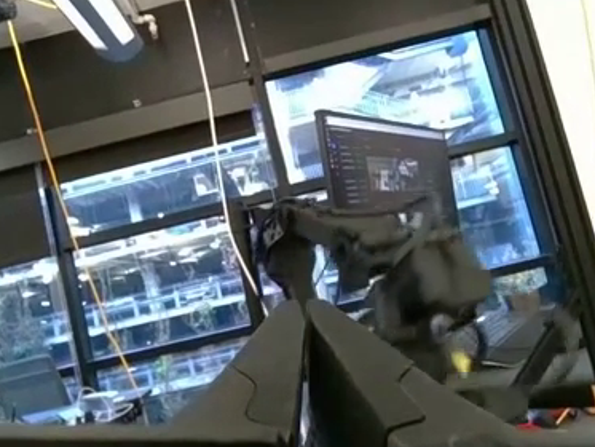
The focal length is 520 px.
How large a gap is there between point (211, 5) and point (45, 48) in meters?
1.102

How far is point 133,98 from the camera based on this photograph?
320.3 centimetres

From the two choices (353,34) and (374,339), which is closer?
(374,339)

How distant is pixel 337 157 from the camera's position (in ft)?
3.541

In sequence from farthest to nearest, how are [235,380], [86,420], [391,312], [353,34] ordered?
[353,34] > [86,420] > [391,312] > [235,380]

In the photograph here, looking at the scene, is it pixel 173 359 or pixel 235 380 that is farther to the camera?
pixel 173 359

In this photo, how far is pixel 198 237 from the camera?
3275mm

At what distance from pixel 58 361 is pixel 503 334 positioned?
2.870 meters

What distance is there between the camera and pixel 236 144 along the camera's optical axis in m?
3.298

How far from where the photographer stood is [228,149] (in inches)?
129.70

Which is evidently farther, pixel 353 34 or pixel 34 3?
pixel 353 34

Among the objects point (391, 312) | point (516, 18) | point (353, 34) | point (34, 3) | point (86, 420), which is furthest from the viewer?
point (353, 34)

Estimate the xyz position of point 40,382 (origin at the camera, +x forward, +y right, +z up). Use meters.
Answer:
(2.984, -1.562, -0.965)

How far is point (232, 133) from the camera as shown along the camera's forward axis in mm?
3306

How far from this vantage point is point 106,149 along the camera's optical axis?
3238 mm

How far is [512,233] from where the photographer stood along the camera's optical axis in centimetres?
350.1

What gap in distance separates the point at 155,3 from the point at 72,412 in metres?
2.465

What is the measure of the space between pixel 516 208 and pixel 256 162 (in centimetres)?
172.9

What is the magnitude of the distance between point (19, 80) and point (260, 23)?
1586 millimetres

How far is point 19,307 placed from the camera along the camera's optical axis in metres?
3.152

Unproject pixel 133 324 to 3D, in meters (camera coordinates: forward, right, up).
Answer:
(3.230, -1.060, -0.652)

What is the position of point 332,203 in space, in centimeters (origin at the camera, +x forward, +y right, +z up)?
(104.1, 6.7, 3.9)

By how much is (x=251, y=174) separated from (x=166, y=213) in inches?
23.38
